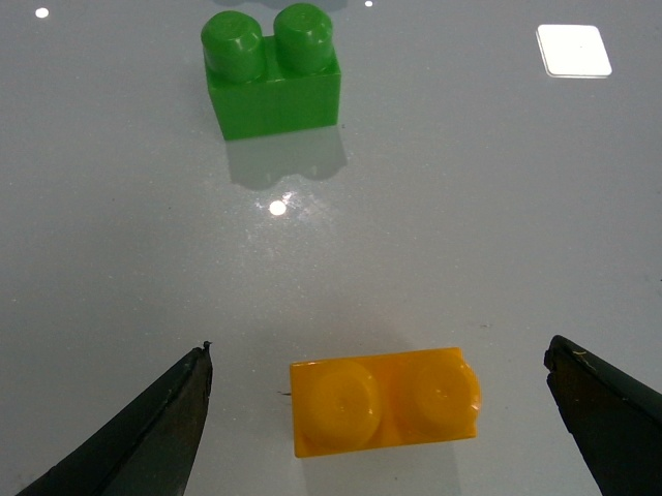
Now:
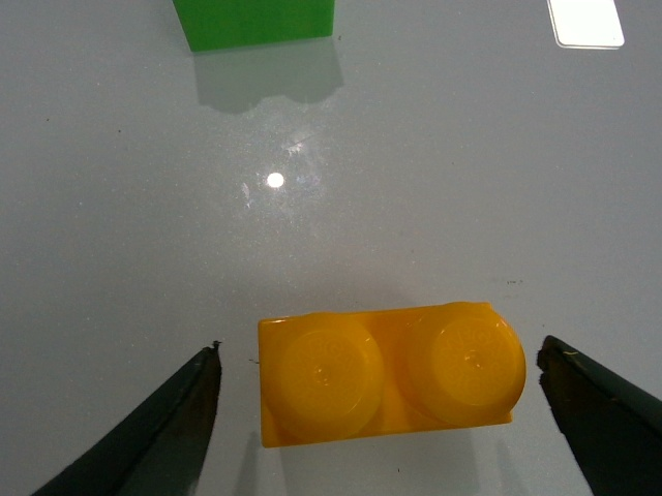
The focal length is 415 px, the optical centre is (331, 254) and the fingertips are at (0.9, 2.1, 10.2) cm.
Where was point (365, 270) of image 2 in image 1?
[367, 316]
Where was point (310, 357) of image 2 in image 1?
[331, 391]
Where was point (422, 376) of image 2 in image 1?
[408, 404]
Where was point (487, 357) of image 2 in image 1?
[452, 390]
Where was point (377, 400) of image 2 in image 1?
[377, 421]
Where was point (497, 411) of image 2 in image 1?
[461, 429]
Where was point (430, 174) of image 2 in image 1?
[418, 236]
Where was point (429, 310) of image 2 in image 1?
[414, 354]
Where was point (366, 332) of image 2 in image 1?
[368, 372]
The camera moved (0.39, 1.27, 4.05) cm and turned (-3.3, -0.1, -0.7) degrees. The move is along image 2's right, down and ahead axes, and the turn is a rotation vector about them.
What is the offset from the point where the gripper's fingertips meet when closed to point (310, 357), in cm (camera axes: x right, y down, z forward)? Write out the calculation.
In image 1: (331, 391)
Lens distortion: small
With the camera's turn undone = (331, 391) rotated by (3.3, 0.1, 0.7) degrees = (330, 365)
Shift in x = 330 - 310 = 20 px
Pixels from centre = 330 - 331 = -1 px
Depth = (focal length × move right - pixels from centre × move ahead) / shift = (415 × 0.39 - (-1) × 4.05) / 20 = (161.85 - (-4.05)) / 20 = 165.9 / 20 = 8.3 cm
Right of the camera = (x - centre x) × depth / focal length = (310 - 331) × 8.3 / 415 = -0.4 cm
Down from the camera = (y - centre y) × depth / focal length = (357 - 254) × 8.3 / 415 = 2.1 cm
Offset = (right, down, depth) - fingertips = (-0.4, 2.1, 8.3) - (0.9, 2.1, 10.2) = (-1.3, 0.0, -1.9) cm
If I closed now, would that point be between the fingertips? yes
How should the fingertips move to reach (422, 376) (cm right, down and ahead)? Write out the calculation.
In image 1: (408, 404)
Lens distortion: small
With the camera's turn undone = (408, 404) rotated by (3.3, 0.1, 0.7) degrees = (406, 378)
Shift in x = 406 - 422 = -16 px
Pixels from centre = 406 - 331 = 75 px
Depth = (focal length × move right - pixels from centre × move ahead) / shift = (415 × 0.39 - 75 × 4.05) / (-16) = (161.85 - 303.75) / (-16) = -141.9 / (-16) = 8.9 cm
Right of the camera = (x - centre x) × depth / focal length = (422 - 331) × 8.9 / 415 = 2.0 cm
Down from the camera = (y - centre y) × depth / focal length = (376 - 254) × 8.9 / 415 = 2.6 cm
Offset = (right, down, depth) - fingertips = (2.0, 2.6, 8.9) - (0.9, 2.1, 10.2) = (1.1, 0.5, -1.3) cm
If I closed now, would that point be between the fingertips? yes
